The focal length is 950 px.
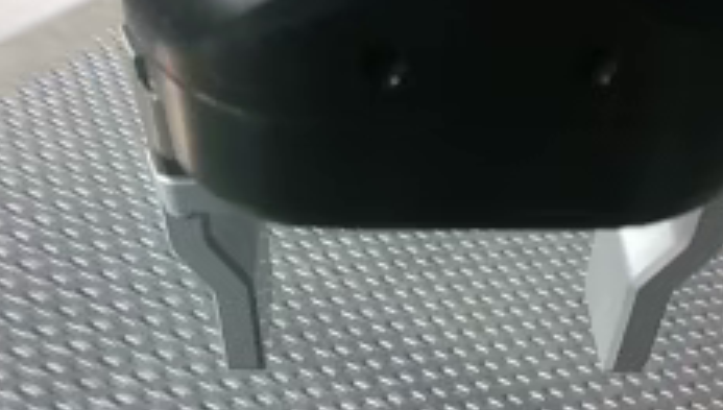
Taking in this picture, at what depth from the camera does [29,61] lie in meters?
0.74

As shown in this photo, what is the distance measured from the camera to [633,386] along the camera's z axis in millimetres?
561

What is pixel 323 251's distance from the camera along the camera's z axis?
2.009 feet

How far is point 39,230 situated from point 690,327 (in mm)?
419

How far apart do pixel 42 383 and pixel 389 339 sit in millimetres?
195

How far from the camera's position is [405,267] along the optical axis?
2.026ft

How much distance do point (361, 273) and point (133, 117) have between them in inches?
8.71

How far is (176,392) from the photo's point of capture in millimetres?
487

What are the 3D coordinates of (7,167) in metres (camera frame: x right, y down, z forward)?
(-0.227, -0.024, 0.619)

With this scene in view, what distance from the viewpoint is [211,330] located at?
0.53 meters

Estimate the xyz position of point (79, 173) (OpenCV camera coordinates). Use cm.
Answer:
(-18.5, -2.0, 63.1)

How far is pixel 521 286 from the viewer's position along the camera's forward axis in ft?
2.05

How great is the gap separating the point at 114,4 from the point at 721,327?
0.56 m

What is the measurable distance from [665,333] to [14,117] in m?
0.46

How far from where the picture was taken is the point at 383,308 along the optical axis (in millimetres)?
577

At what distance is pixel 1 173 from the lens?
0.61m

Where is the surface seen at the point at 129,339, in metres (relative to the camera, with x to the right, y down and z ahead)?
(-0.126, 0.073, 0.512)
